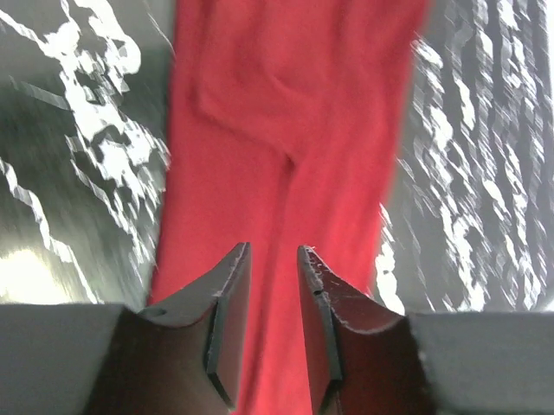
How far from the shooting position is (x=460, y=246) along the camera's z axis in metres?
0.439

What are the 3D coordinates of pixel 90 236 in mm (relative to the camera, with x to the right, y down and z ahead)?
(-132, 18, 236)

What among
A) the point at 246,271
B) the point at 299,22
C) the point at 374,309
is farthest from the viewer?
the point at 299,22

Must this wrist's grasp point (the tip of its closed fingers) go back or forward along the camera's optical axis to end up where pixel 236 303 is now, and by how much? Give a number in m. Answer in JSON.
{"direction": "back", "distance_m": 0.051}

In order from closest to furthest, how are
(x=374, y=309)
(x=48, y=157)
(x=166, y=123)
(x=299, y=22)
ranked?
(x=374, y=309), (x=48, y=157), (x=166, y=123), (x=299, y=22)

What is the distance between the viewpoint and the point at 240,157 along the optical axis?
27.3cm

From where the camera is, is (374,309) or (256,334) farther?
(256,334)

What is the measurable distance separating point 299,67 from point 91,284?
23.5cm

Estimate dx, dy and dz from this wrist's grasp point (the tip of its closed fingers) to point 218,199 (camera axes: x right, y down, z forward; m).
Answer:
(-0.046, -0.028, 0.119)

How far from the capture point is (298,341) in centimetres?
32.5

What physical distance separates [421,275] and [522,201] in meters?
0.226

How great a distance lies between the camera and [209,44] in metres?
0.248

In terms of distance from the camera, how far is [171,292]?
0.258 metres

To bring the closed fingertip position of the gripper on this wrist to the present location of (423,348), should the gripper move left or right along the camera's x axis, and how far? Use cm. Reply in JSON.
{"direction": "right", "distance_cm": 1.6}

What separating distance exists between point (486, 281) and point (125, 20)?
52.5 cm

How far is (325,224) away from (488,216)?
28.1cm

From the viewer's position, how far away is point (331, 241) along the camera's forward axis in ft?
1.077

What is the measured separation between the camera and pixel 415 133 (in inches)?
14.70

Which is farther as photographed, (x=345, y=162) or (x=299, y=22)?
(x=345, y=162)

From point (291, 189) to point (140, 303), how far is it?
0.153 metres

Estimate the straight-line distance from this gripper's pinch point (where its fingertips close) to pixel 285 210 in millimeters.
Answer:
150

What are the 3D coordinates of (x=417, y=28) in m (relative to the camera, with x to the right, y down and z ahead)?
(0.146, -0.192, 0.350)

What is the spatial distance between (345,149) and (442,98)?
0.162 meters

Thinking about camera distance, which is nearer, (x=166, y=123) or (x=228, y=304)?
(x=228, y=304)

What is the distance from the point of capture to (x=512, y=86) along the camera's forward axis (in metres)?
0.450

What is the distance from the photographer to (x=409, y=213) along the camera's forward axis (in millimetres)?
385

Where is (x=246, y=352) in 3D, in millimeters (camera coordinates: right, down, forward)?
(-29, 126, 299)
